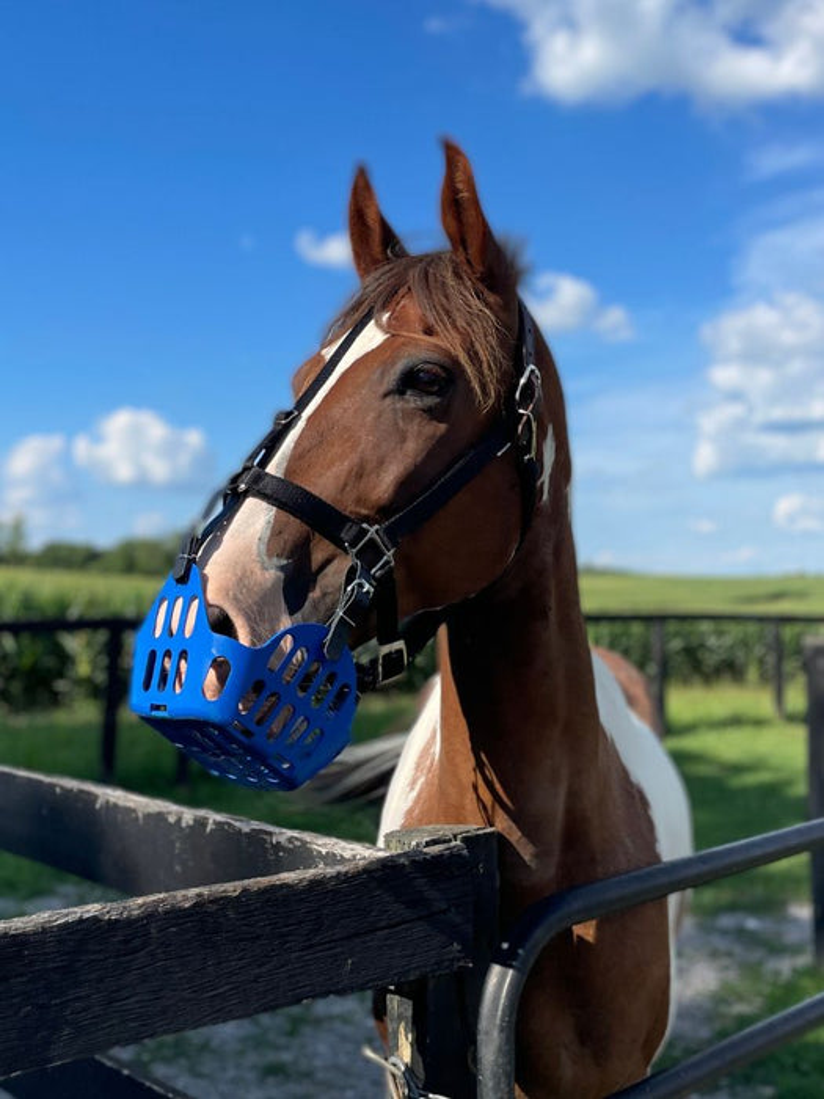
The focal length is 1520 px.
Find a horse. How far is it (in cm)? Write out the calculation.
Pixel: (493, 605)
Edges: (360, 173), (627, 1084)
Span in the image = √((627 - 360)² + (1084 - 173)²) = 949 px
True span ≈ 100.0 cm
Distance from the camera = focal length × true span / span in the image = 1520 × 100.0 / 949 = 160.2 cm
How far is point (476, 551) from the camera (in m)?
1.541
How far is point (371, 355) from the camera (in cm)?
152.8
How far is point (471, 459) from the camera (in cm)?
153.5
